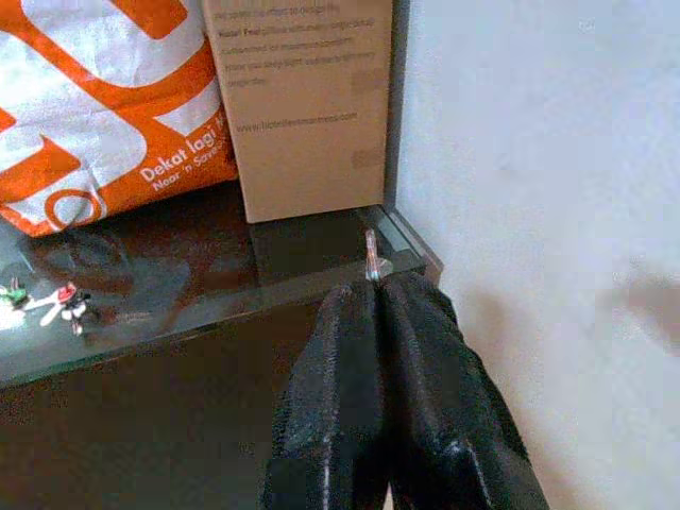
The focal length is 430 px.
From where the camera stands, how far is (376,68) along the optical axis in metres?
0.406

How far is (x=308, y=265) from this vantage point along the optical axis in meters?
0.435

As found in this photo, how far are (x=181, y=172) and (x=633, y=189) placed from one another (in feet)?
1.425

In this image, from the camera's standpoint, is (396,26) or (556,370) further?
(396,26)

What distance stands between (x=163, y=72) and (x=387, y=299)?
1.422 ft

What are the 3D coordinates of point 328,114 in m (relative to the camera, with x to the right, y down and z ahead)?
(-0.011, -0.136, 0.423)

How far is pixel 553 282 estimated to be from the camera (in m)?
0.317

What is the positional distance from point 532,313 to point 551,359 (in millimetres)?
38

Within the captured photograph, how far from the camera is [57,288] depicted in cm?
42.7

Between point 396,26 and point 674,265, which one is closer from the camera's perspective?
point 674,265

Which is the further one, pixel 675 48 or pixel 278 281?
pixel 278 281

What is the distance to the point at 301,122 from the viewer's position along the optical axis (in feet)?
1.387

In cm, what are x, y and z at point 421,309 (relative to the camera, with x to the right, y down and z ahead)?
(1.5, 1.1, 7.8)

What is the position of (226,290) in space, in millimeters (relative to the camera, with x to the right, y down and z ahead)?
(-110, 38, 414)

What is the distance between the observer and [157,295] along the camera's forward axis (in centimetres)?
41.4

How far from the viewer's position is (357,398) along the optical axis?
0.061m

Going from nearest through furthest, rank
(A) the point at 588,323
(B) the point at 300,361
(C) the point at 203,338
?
(B) the point at 300,361, (A) the point at 588,323, (C) the point at 203,338

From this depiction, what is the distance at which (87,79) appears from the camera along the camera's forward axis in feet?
1.328

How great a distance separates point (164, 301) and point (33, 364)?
11.5 cm

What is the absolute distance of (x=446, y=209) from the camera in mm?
424

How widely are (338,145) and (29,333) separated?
342 millimetres

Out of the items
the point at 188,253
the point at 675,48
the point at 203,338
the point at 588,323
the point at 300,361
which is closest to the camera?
the point at 300,361

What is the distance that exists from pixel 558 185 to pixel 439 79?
15.8cm
